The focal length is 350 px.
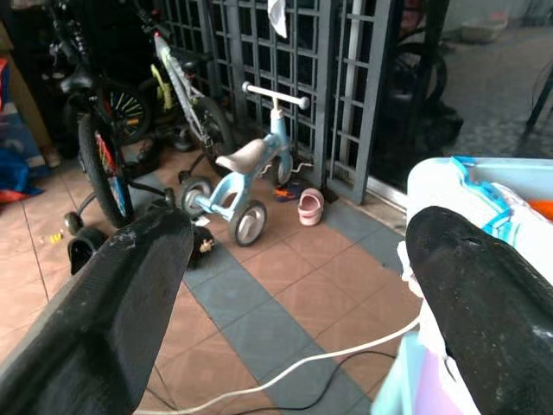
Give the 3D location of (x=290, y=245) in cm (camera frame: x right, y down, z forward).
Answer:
(3.8, 13.6, 125.5)

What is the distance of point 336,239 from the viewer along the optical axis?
127.1 cm

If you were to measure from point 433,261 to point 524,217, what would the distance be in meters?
0.361

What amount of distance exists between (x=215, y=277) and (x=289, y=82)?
810 mm

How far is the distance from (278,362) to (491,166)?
2.364 feet

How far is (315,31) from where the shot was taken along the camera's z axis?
1220 millimetres

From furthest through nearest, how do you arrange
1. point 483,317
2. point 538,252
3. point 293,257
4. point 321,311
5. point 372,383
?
point 293,257 > point 321,311 > point 372,383 > point 538,252 > point 483,317

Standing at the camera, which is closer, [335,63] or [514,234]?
[514,234]

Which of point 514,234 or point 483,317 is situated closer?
point 483,317

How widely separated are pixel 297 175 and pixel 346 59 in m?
0.517

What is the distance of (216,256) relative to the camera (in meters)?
1.230

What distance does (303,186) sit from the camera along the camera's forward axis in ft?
4.828

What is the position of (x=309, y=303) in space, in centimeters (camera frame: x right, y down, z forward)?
(9.0, 29.0, 107.5)

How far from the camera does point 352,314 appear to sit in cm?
103.8

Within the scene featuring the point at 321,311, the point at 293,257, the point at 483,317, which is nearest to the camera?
the point at 483,317

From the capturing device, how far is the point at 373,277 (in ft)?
3.734

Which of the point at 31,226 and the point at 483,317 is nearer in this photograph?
the point at 483,317

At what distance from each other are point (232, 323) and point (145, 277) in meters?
1.019

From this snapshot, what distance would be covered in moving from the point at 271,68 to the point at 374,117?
0.527 metres

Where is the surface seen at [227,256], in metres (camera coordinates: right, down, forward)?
(-0.183, 0.169, 1.228)

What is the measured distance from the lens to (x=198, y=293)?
111.2 cm

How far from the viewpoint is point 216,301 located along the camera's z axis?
3.570 feet

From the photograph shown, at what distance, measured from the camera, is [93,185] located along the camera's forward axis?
1.101 meters
